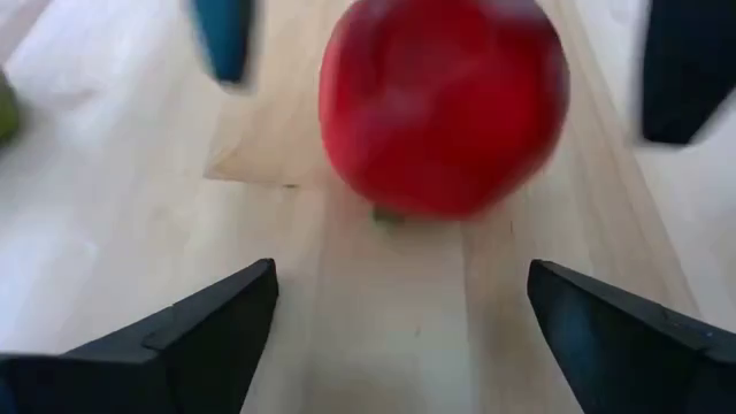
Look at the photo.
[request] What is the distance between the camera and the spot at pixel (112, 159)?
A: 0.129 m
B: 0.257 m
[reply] A: 0.129 m
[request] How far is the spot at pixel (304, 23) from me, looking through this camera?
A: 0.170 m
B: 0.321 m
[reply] A: 0.170 m
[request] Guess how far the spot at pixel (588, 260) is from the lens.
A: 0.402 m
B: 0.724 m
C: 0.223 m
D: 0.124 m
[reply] D: 0.124 m
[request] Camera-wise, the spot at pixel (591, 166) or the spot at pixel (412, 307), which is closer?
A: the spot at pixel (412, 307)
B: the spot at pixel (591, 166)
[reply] A: the spot at pixel (412, 307)
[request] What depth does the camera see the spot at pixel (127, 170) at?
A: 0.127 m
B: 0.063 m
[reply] A: 0.127 m
